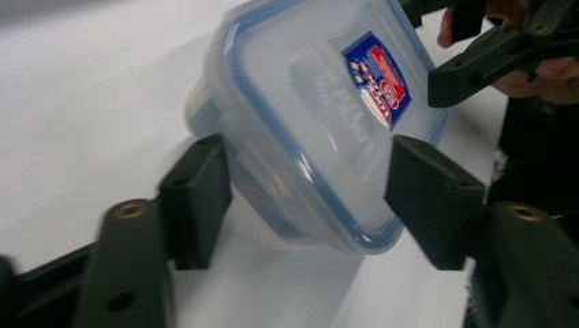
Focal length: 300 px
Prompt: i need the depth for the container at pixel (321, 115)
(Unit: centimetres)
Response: 11.1 centimetres

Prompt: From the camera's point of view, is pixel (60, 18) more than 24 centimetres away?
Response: no

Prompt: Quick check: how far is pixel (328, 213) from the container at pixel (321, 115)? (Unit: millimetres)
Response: 38 millimetres

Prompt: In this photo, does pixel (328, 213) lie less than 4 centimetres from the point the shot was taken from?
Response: no

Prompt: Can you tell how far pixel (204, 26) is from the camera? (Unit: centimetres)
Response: 17.6 centimetres

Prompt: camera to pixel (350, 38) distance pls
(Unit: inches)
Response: 5.1 inches

